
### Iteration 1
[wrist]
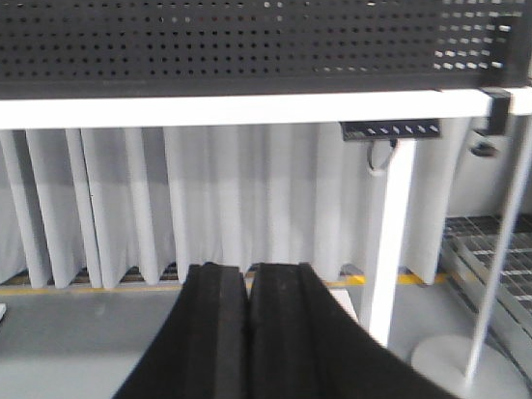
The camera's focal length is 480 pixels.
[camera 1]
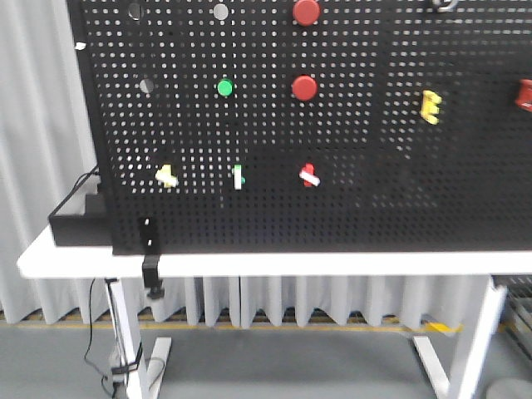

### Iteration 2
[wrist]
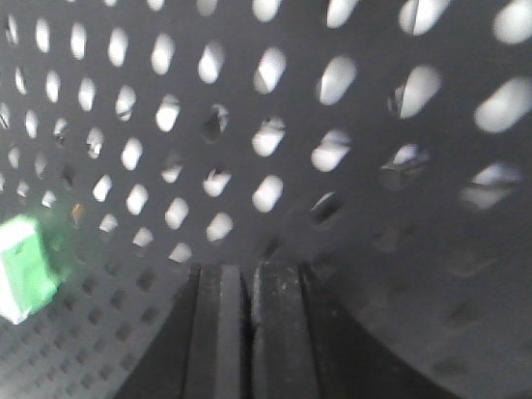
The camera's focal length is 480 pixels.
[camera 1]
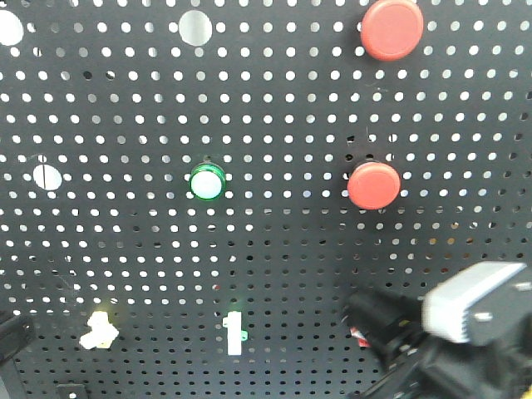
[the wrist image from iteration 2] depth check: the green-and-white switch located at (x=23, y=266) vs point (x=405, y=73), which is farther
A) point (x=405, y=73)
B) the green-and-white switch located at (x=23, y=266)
B
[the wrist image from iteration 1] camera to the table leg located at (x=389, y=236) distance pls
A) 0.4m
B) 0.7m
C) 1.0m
C
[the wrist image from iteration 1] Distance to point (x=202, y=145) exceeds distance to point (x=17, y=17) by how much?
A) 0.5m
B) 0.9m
B
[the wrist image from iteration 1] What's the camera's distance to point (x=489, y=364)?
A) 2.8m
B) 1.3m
B
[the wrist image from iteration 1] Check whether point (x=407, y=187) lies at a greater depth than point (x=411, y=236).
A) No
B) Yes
A
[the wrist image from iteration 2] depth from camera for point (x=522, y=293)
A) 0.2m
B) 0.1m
B
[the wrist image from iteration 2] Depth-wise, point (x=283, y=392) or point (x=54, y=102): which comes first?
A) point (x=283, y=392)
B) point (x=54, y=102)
A
